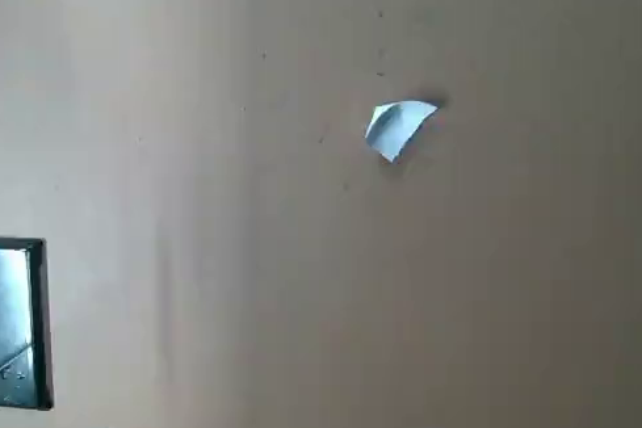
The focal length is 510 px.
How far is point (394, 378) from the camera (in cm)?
58.5
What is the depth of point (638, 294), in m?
0.550
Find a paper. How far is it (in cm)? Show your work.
Pixel: (395, 121)
Edge pixels: (374, 147), (412, 101)
Apparent size = sqrt((412 - 374)^2 + (147 - 101)^2) = 60 px
True size: about 6.0 cm
Depth = focal length * true size / apparent size = 510 * 6.0 / 60 = 51.0 cm
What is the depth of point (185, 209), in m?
0.552
